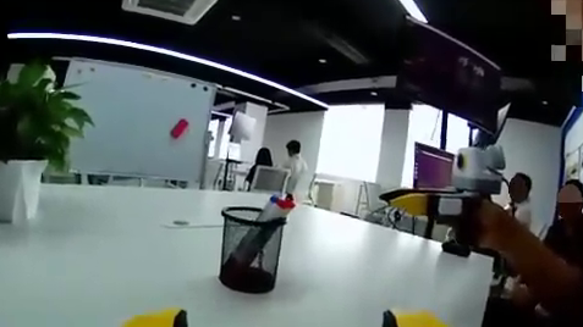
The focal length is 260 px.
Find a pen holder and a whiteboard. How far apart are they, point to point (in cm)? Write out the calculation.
Pen holder: pixel (252, 240), depth ≈ 31.3 cm
Whiteboard: pixel (135, 105), depth ≈ 114.7 cm
Difference in the image plane ≈ 91.3 cm
Depth difference = 114.7 - 31.3 = 83.4 cm
Total distance = √(difference in the image plane² + depth difference²) = √(91.3² + 83.4²) = 123.7 cm
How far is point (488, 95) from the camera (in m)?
0.793
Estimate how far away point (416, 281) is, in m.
0.416
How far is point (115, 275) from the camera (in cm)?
29.0
